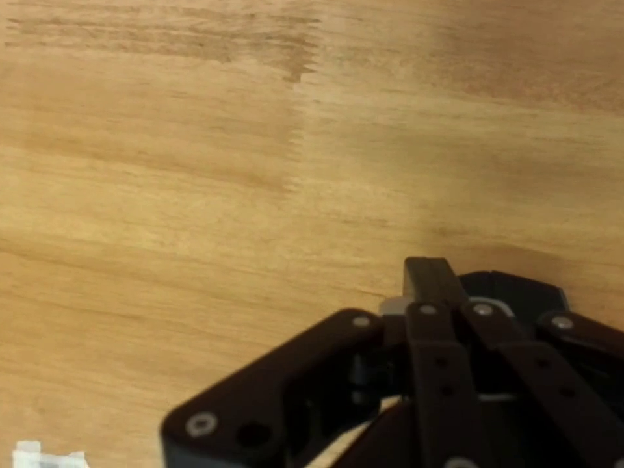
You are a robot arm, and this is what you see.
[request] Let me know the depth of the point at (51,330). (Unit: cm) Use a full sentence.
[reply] Along the camera's viewing axis, the point at (51,330) is 22.9 centimeters out.
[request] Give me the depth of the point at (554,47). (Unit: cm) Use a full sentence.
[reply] In this image, the depth of the point at (554,47) is roughly 17.4 centimeters.
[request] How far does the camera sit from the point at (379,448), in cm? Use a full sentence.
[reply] The point at (379,448) appears at a camera distance of 8.2 centimeters.
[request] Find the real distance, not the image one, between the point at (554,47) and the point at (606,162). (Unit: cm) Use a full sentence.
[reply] distance from the point at (554,47) to the point at (606,162) is roughly 4.8 centimeters
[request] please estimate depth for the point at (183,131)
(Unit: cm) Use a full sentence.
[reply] Seen from the camera, the point at (183,131) lies at a depth of 20.5 centimeters.
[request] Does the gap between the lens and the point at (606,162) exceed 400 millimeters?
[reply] No.
